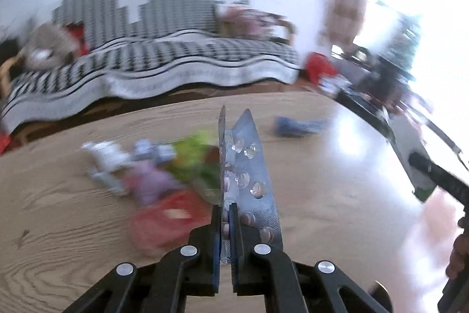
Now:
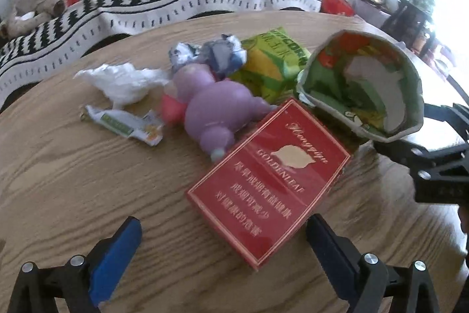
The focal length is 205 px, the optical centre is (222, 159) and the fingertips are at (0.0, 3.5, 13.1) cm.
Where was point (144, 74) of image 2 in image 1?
[122, 157]
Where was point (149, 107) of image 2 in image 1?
[123, 175]
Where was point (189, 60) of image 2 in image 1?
[148, 152]
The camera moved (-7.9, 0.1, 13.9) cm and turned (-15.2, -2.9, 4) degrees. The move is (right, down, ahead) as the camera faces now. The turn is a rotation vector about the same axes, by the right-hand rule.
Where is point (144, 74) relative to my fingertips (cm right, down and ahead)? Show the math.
Match in image 1: (122, 157)
Lens distortion: too large to triangulate
Depth ≈ 15.7 cm
Right of the camera ≈ -6.7 cm
Down from the camera ≈ -7.3 cm
From the fingertips = (right, down, depth) - fingertips = (-6.7, -7.3, 15.7) - (0.0, 3.5, 13.1) = (-6.7, -10.8, 2.6) cm
Is that point where the fingertips would close? no
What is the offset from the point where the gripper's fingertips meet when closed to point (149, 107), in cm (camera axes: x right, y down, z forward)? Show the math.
Match in image 1: (123, 175)
Lens distortion: too large to triangulate
Depth ≈ 17.2 cm
Right of the camera ≈ -6.6 cm
Down from the camera ≈ -4.7 cm
From the fingertips = (right, down, depth) - fingertips = (-6.6, -4.7, 17.2) - (0.0, 3.5, 13.1) = (-6.6, -8.2, 4.1) cm
Is that point where the fingertips would close? no
